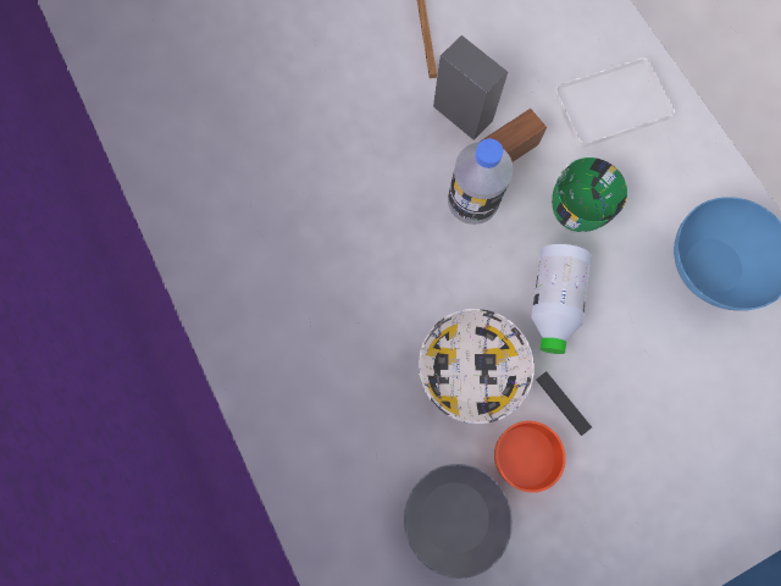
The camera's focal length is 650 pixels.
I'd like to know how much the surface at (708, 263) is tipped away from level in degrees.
0

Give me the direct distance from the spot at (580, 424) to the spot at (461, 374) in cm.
15.3

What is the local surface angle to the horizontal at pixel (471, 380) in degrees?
0

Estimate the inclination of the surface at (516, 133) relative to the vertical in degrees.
90

